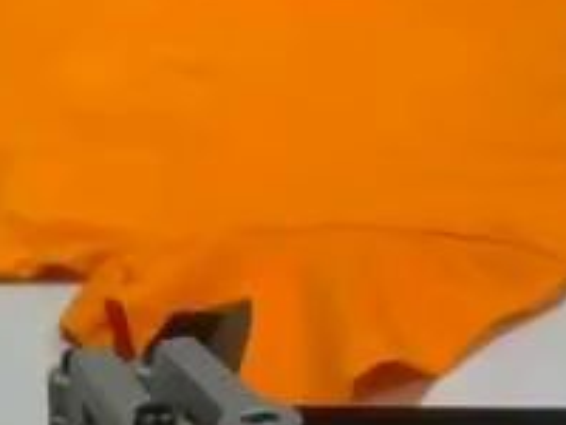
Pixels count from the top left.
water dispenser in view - NO.
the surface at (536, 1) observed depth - 60.2 cm.
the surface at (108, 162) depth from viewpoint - 47.1 cm.
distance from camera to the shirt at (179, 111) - 51.6 cm.
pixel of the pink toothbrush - Pink toothbrush not visible.
